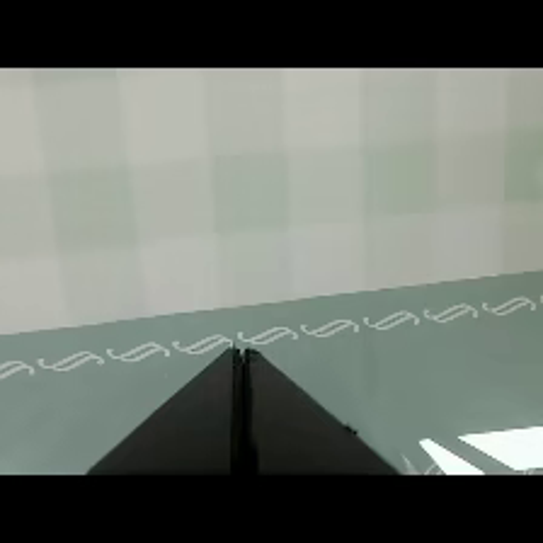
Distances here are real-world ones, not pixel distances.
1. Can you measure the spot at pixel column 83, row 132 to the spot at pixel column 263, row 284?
Just about 0.116 m.
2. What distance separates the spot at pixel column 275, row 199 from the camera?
Somewhere near 0.296 m.
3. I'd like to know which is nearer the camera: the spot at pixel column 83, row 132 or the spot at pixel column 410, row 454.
That would be the spot at pixel column 83, row 132.
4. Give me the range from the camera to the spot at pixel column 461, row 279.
I'd estimate 0.325 m.
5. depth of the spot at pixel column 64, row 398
It's about 0.308 m away.
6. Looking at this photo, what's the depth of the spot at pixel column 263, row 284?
Somewhere near 0.308 m.
